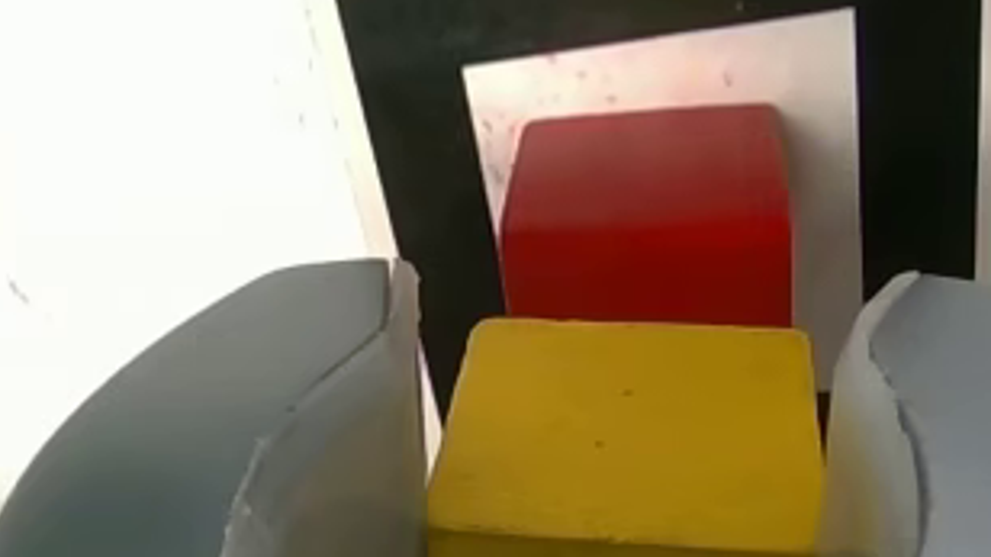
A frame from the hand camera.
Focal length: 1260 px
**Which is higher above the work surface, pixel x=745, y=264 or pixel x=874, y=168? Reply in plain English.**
It's pixel x=745, y=264.

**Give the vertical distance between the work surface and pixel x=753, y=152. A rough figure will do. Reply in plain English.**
Its height is 2 cm.

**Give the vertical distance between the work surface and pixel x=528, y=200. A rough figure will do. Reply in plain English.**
Its height is 3 cm.

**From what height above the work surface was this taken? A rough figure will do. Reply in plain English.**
The camera is at 20 cm.

